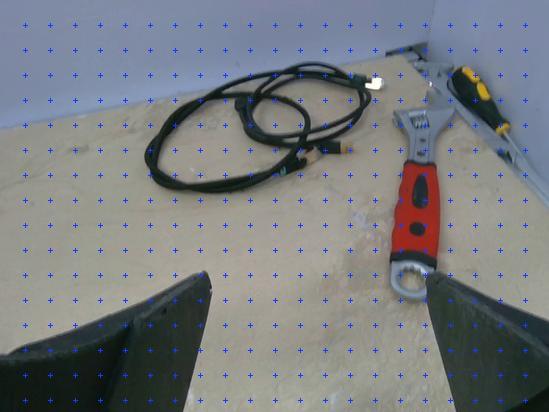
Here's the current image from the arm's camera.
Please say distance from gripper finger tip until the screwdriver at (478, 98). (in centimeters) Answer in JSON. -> {"answer_cm": 36.6}
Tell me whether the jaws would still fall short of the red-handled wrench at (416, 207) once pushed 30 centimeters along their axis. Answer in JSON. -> {"answer": false}
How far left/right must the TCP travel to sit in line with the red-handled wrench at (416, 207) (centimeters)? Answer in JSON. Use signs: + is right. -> {"right_cm": 7.7}
